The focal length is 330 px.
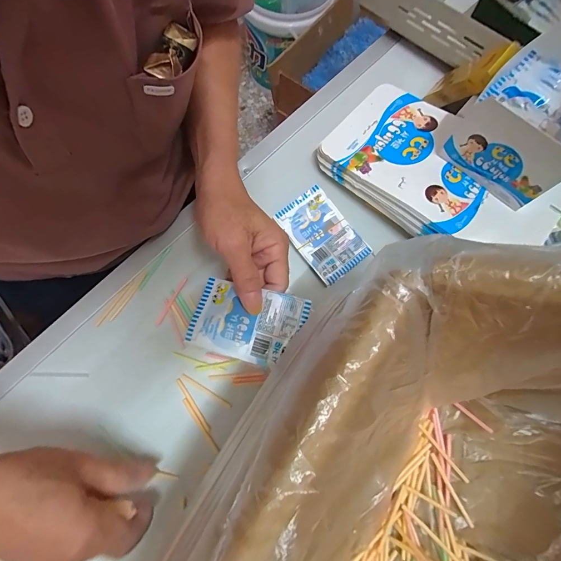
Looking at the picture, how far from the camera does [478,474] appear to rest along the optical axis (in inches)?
12.46

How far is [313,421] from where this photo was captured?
0.141m

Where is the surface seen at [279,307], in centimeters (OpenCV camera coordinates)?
(-0.1, 2.3, 29.7)

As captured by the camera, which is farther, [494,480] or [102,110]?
[494,480]

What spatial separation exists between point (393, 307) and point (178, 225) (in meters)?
0.312

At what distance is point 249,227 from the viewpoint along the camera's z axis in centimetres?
28.4

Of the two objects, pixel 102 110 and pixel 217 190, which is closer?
pixel 102 110

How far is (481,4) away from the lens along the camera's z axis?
0.401 meters

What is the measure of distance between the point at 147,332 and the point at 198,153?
0.201 meters

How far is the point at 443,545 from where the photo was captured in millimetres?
304

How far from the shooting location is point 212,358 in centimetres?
36.2

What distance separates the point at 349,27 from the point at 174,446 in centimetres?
111.1

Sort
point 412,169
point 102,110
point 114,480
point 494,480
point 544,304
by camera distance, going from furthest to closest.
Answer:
point 412,169
point 494,480
point 114,480
point 102,110
point 544,304

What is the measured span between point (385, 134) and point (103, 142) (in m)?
0.305

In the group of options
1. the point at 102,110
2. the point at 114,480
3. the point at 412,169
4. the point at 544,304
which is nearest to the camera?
the point at 544,304

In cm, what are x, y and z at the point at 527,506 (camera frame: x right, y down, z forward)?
(20.6, 18.7, 28.7)

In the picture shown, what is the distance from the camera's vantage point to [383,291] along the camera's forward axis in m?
0.159

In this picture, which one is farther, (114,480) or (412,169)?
(412,169)

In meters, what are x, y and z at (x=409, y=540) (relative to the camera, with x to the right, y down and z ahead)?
(0.115, 0.231, 0.310)

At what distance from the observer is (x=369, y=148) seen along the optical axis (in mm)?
378

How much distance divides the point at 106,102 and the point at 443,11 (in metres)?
0.430

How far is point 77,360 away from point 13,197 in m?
0.205

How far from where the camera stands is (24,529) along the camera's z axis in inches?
9.17
